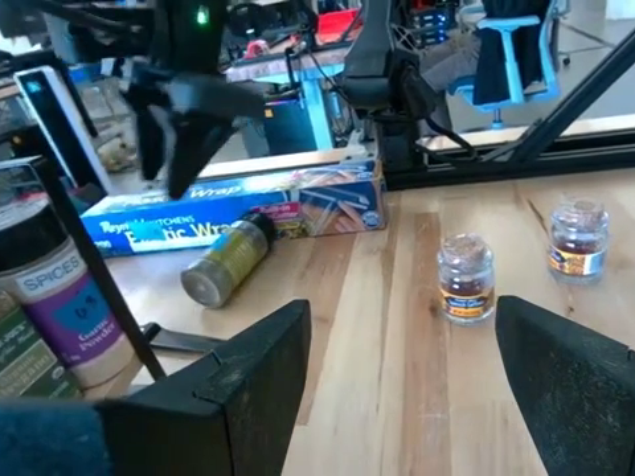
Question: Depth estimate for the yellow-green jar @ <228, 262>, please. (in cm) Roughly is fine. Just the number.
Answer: 40

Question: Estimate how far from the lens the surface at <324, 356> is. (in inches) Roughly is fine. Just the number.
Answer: 12

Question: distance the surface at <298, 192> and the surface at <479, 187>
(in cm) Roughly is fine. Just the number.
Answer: 21

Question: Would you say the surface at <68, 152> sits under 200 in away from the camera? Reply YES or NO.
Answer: YES

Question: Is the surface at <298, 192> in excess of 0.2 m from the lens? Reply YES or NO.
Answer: YES

